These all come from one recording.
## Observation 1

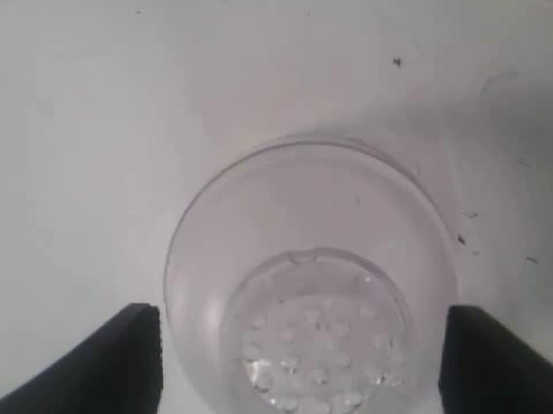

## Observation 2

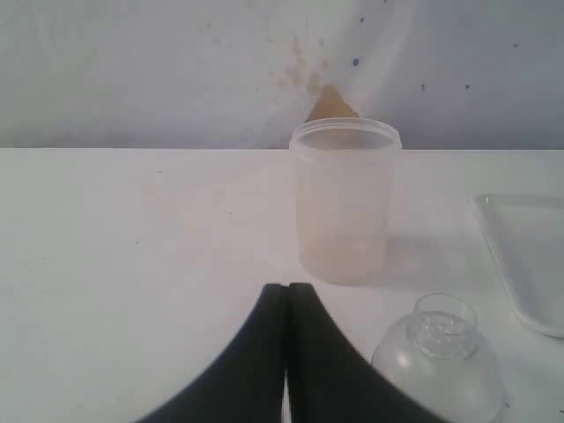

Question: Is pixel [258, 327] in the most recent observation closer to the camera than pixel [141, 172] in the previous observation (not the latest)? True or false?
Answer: true

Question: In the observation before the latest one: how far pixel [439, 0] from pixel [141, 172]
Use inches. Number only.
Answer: 4.1

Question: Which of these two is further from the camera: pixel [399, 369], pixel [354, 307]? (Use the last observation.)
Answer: pixel [354, 307]

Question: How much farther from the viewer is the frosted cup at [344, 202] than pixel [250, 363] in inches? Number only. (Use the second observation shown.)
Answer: 11.4

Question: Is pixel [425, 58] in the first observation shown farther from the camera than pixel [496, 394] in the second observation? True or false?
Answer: false

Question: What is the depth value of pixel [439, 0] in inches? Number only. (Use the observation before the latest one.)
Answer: 6.5

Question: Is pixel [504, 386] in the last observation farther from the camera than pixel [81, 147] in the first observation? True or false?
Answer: true

